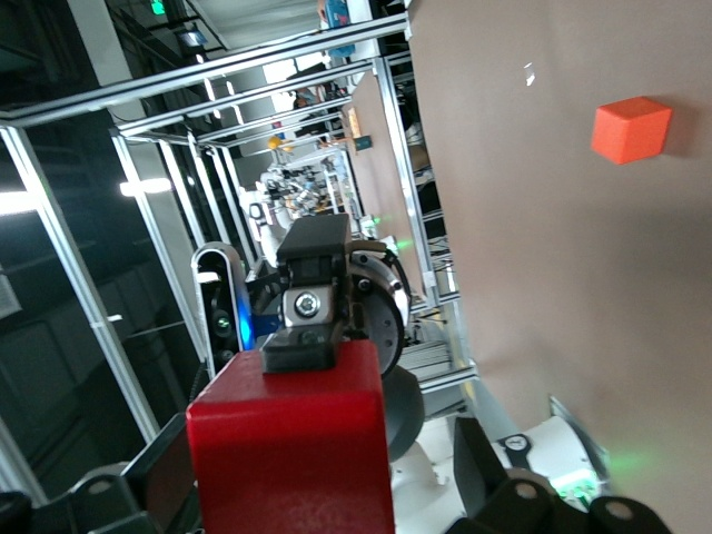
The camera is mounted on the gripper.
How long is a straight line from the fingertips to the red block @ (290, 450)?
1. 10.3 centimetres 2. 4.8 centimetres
2.
